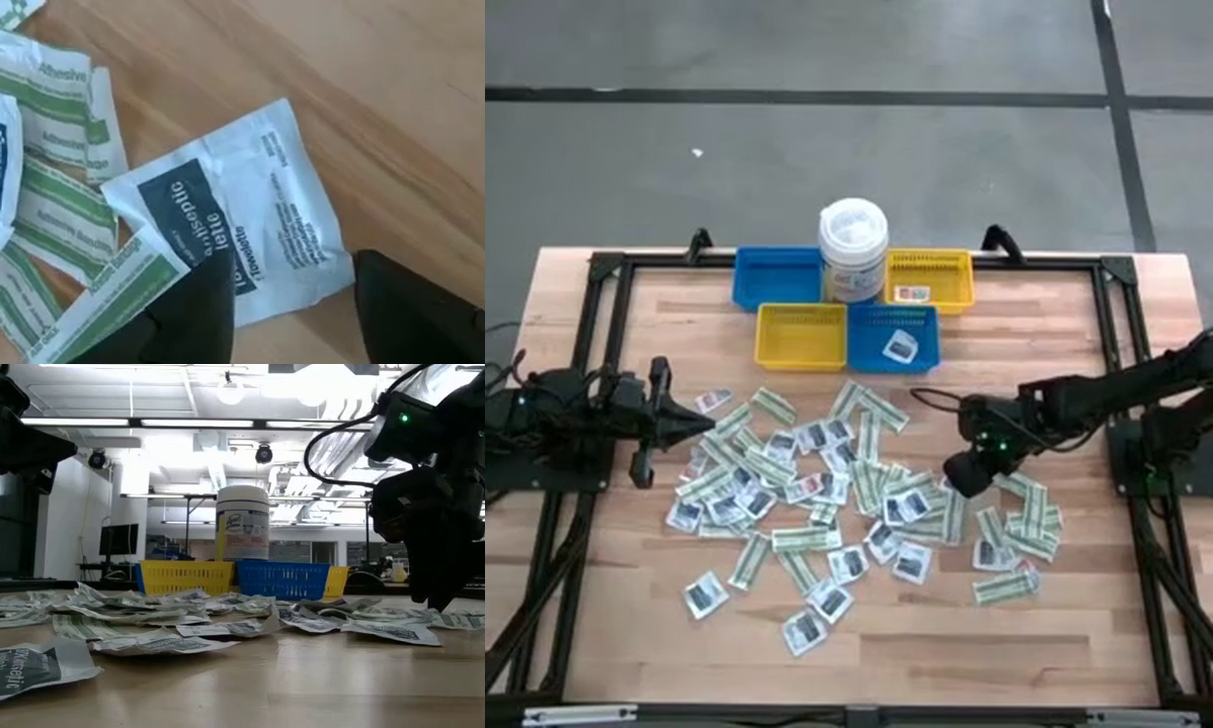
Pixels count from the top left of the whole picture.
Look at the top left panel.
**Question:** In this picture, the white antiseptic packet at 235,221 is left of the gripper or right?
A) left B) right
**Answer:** A)

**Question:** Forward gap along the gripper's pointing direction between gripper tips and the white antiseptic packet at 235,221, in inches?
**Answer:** 0.5 inches

